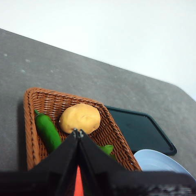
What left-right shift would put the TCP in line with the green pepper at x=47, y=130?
0.05 m left
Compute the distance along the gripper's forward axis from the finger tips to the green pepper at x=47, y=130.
Around 0.17 m
